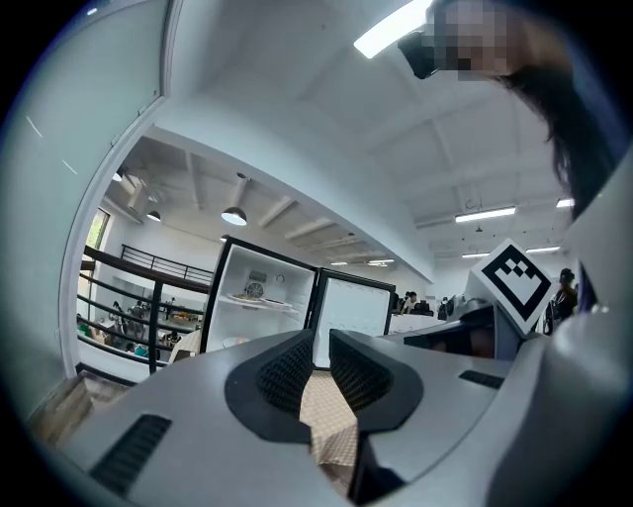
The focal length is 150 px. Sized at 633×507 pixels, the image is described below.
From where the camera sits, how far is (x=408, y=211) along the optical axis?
3.543 meters

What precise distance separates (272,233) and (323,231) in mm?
2070

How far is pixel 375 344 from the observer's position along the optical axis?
0.076 meters

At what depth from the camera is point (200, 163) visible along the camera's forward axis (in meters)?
2.724

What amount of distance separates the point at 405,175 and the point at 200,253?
674.0 cm

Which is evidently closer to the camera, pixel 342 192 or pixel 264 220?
pixel 342 192

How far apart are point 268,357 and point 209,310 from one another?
0.490m

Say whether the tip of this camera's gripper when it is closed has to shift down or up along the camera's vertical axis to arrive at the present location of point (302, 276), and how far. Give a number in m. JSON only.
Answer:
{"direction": "down", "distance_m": 0.056}

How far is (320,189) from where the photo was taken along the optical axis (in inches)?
71.68

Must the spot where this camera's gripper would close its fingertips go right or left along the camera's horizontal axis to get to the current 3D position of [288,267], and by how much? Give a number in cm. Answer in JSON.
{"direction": "left", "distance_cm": 14.0}

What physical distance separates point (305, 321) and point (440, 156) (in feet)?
10.901

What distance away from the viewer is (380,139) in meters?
2.083

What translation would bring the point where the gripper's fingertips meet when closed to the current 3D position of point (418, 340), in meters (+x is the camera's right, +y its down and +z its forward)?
(0.067, 0.010, -0.020)

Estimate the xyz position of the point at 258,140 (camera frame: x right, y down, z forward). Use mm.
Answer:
(-657, -1267, 1347)

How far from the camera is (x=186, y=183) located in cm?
318.1

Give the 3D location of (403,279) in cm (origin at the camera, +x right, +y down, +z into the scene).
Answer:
(332.3, 98.0, 536.4)

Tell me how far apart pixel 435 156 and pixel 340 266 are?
453.2 cm

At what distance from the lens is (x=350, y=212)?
2.139 m

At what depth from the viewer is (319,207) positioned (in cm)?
186.8

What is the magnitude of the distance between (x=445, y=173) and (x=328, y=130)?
237.9cm

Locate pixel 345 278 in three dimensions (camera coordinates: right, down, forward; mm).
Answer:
(127, 111, 678)

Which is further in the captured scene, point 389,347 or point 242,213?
point 242,213

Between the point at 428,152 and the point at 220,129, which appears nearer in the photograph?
the point at 220,129

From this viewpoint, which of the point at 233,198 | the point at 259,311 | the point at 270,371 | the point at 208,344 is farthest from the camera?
the point at 233,198

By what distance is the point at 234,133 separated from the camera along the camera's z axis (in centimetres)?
118.3

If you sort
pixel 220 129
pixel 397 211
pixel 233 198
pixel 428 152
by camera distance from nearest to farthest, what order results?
pixel 220 129, pixel 428 152, pixel 397 211, pixel 233 198

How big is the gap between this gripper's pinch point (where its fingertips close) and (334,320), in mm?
572
